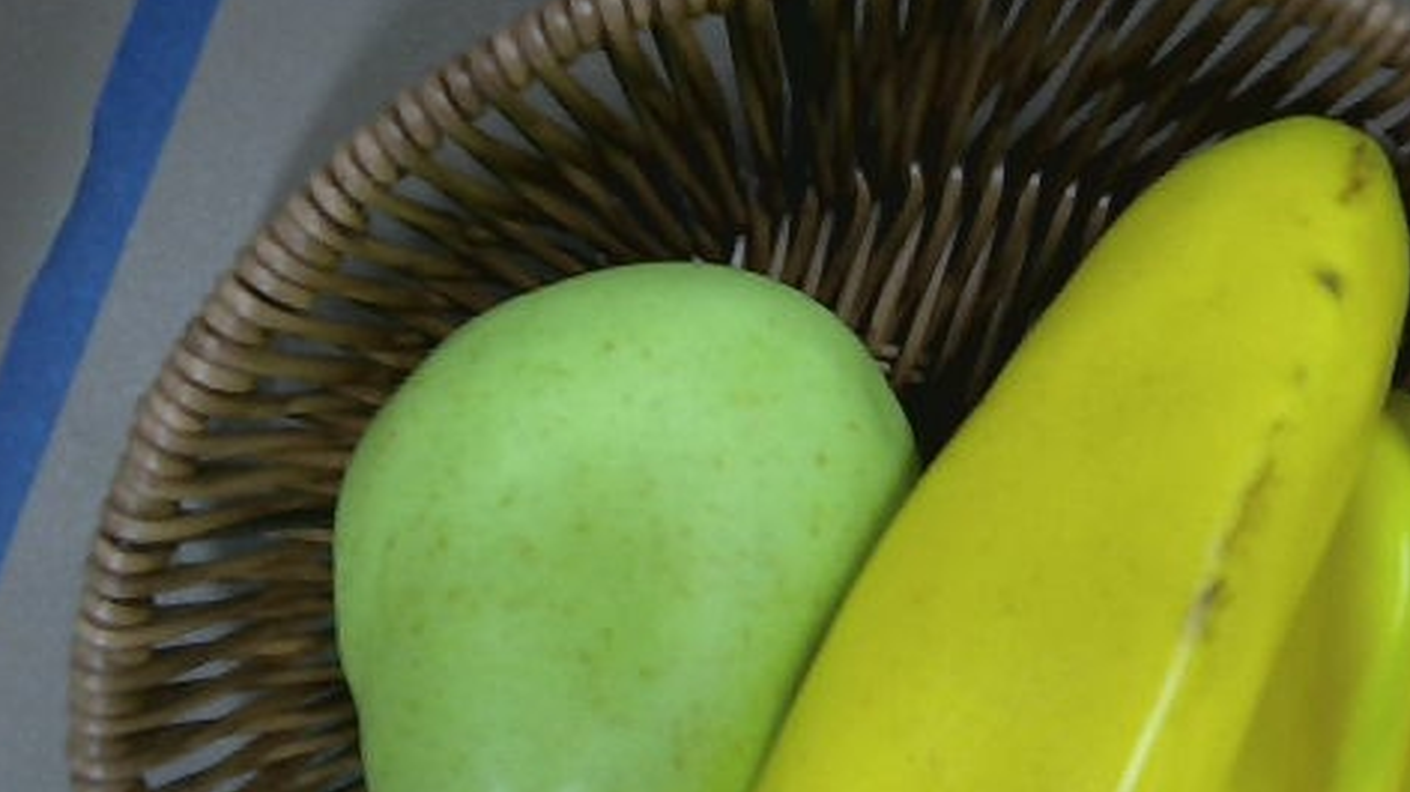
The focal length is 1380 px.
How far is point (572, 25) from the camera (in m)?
0.15
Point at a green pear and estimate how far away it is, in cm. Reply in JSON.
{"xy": [610, 512], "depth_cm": 14.5}
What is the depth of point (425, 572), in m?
0.15
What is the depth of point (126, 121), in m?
0.19
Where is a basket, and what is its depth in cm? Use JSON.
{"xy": [891, 109], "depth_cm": 18.3}
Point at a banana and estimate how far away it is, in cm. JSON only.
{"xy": [990, 784], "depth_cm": 12.6}
